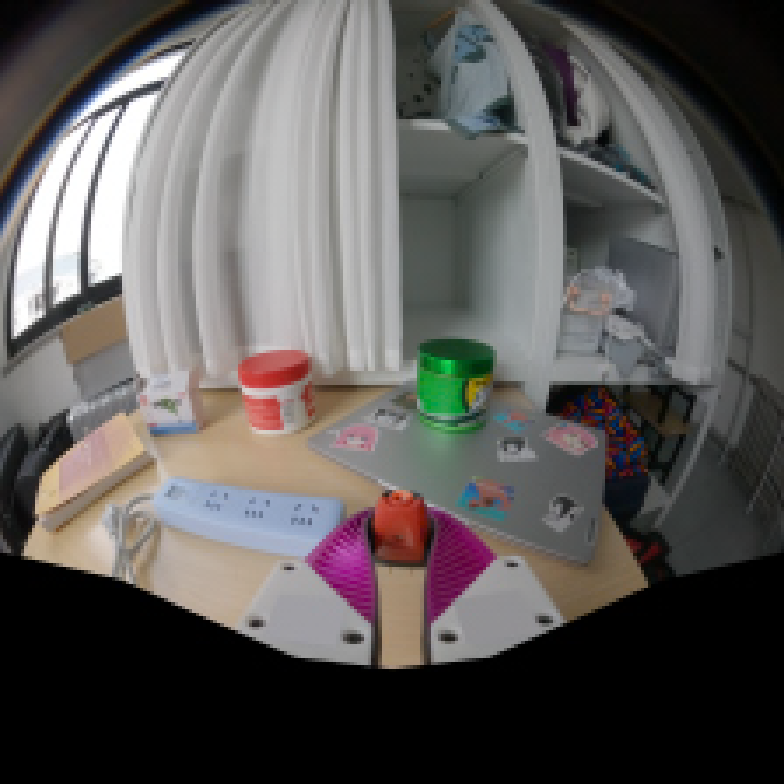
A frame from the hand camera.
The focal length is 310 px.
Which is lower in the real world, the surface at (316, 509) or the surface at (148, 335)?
The surface at (316, 509)
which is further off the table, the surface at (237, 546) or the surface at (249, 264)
The surface at (249, 264)
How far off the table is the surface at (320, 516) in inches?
1.2 inches
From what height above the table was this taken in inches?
8.0 inches
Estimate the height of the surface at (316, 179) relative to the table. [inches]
12.7 inches
